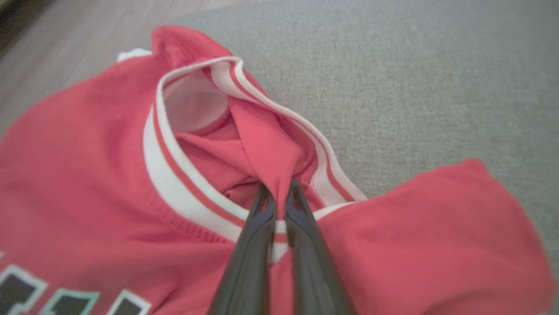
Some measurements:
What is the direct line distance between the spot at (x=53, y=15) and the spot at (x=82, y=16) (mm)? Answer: about 279 millimetres
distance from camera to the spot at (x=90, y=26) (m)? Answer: about 0.978 metres
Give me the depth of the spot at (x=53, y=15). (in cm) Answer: about 110.3 centimetres
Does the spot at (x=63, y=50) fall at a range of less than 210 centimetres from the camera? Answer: yes
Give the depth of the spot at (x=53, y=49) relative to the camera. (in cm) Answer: about 93.9 centimetres
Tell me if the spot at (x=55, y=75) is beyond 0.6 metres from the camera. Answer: yes
